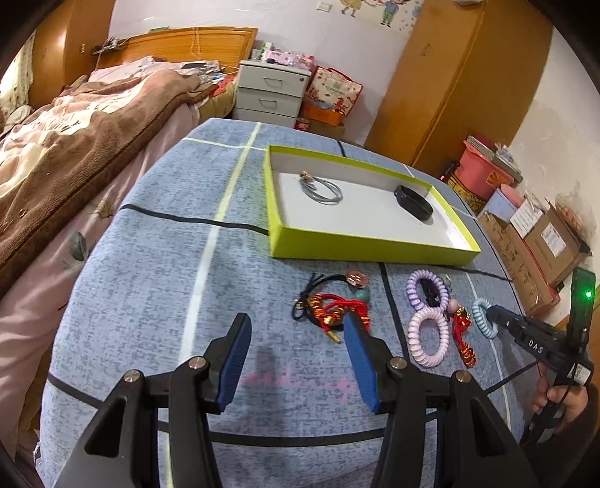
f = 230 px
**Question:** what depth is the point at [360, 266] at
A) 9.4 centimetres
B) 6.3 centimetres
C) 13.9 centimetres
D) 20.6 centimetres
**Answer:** D) 20.6 centimetres

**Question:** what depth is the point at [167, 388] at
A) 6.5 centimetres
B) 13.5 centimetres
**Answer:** A) 6.5 centimetres

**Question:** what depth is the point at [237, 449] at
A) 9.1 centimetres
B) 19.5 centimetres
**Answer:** A) 9.1 centimetres

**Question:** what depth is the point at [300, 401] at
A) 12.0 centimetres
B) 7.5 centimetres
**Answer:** A) 12.0 centimetres

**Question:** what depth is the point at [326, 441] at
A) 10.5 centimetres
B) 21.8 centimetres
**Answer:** A) 10.5 centimetres

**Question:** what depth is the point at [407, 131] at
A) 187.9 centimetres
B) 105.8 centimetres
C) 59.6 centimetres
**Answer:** B) 105.8 centimetres

